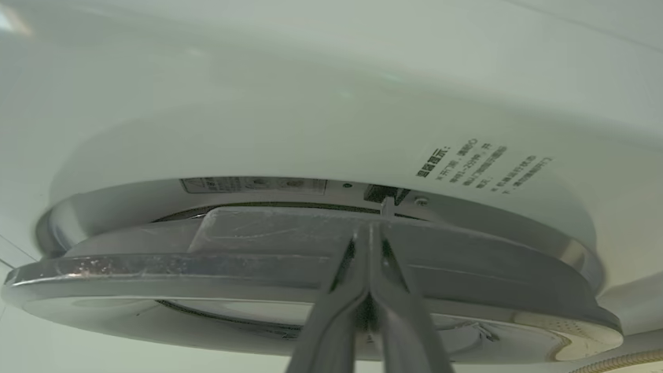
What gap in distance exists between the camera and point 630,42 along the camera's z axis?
0.396 ft

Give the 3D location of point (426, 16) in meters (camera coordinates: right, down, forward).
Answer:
(0.026, -0.046, 0.110)

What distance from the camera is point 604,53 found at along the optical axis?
0.117 m

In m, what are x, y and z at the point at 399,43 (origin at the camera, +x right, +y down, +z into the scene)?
(0.018, -0.037, 0.105)

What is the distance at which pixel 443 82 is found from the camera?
0.104 m

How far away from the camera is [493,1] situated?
11.6 cm

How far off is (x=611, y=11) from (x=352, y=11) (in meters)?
0.089

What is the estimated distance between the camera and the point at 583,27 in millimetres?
119

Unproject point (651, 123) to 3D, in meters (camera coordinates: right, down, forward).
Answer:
(0.094, -0.019, 0.109)

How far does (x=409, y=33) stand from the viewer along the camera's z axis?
107 millimetres

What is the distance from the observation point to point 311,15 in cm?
10.5

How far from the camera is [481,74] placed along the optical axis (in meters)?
0.106

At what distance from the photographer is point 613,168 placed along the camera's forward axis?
120 mm

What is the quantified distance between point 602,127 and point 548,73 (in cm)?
2.2
